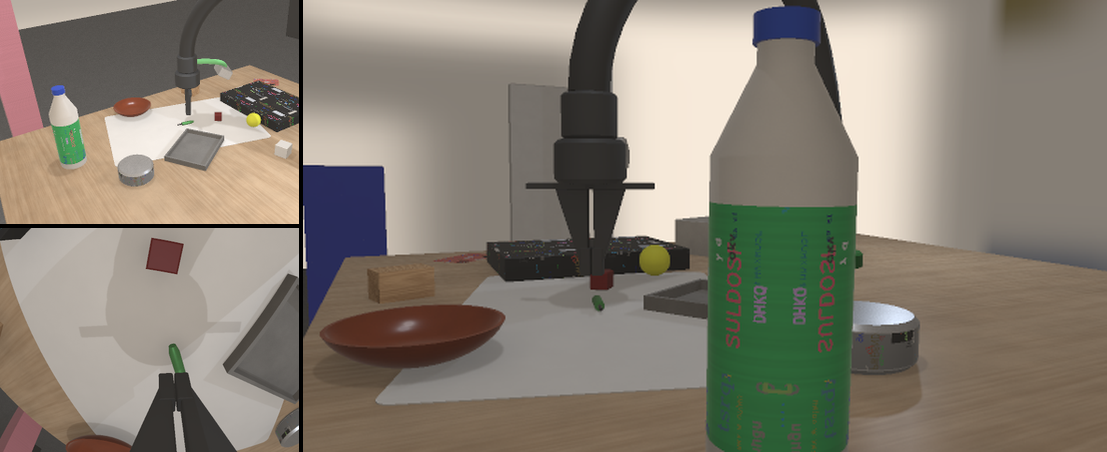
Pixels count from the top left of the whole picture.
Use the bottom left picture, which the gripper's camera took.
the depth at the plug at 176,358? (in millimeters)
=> About 157 mm.
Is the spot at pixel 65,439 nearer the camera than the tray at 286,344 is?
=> no
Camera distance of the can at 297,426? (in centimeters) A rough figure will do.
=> Looks like 19 cm.
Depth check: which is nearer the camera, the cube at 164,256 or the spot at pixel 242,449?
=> The cube at 164,256, it seems.
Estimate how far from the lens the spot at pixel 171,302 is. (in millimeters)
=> Estimated at 143 mm.
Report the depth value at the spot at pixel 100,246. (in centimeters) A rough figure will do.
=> It's 12 cm away.
